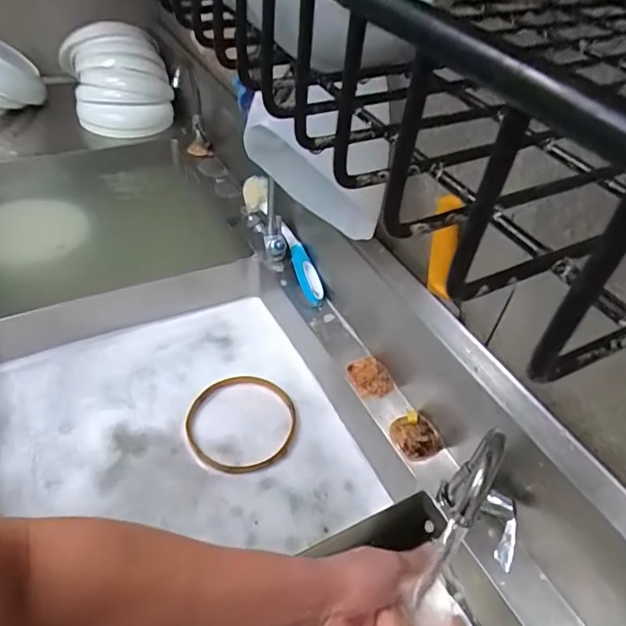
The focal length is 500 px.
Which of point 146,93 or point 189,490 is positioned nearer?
point 189,490

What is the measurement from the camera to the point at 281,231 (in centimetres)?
87.9

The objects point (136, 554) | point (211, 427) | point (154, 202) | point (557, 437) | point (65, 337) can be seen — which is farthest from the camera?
point (154, 202)

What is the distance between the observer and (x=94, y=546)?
1.119 feet

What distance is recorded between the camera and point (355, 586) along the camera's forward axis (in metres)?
0.42

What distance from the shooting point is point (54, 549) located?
1.072ft

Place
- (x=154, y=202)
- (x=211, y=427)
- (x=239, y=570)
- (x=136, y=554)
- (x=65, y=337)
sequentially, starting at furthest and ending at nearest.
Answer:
1. (x=154, y=202)
2. (x=65, y=337)
3. (x=211, y=427)
4. (x=239, y=570)
5. (x=136, y=554)

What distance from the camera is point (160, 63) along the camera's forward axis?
140.2 cm

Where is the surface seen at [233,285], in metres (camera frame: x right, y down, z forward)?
(-0.154, -0.052, 0.966)

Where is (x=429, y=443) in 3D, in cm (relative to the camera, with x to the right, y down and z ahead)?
(15.5, 17.3, 66.0)

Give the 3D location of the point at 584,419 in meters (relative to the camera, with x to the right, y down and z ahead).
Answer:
(0.270, 0.106, 0.495)

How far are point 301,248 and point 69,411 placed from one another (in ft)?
1.52

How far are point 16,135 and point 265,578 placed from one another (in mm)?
1362

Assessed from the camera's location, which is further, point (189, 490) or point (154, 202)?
point (154, 202)

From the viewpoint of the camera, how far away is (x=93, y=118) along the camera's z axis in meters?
1.29

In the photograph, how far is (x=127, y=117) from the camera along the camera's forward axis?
129.3 centimetres

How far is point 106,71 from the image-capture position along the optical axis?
1292mm

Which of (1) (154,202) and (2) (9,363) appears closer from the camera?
(2) (9,363)

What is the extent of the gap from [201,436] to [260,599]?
1.330 feet

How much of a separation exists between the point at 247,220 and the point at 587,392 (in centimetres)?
63.3

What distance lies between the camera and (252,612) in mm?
386

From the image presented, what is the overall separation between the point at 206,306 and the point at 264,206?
0.738 feet

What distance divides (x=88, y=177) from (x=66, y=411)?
722mm
